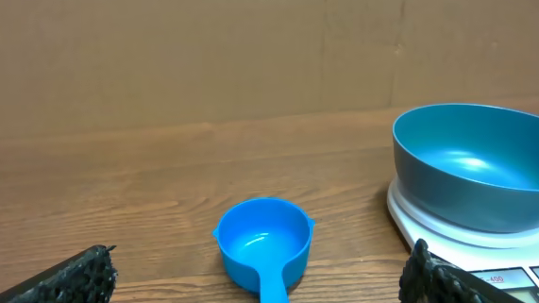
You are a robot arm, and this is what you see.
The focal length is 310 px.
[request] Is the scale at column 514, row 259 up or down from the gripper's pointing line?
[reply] down
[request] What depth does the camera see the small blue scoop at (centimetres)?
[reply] 32.4 cm
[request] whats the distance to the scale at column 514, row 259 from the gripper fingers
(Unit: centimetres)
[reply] 28.4 cm
